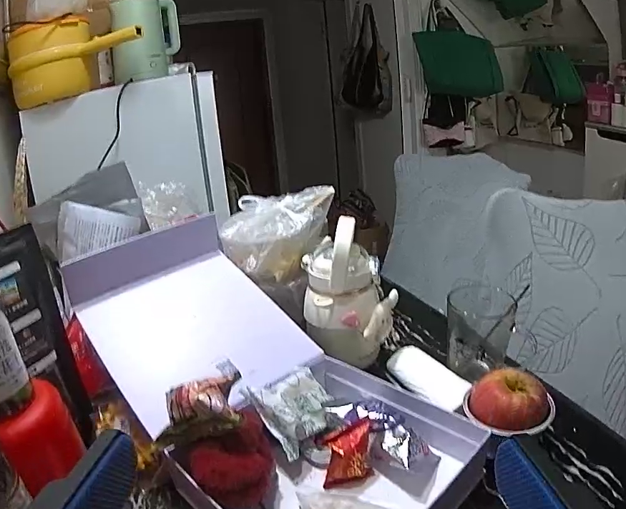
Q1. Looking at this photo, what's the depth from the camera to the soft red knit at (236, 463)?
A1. 12.7 inches

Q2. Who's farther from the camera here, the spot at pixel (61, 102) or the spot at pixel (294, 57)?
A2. the spot at pixel (294, 57)

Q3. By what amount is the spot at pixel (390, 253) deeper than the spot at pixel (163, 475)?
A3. 31.2 inches

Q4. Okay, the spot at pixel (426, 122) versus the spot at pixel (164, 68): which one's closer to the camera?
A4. the spot at pixel (164, 68)

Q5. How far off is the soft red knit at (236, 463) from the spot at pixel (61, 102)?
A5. 38.1 inches

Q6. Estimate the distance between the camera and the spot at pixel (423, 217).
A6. 42.4 inches

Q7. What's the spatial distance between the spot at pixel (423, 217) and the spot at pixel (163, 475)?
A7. 34.3 inches

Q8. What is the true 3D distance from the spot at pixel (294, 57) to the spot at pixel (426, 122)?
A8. 75.5 inches

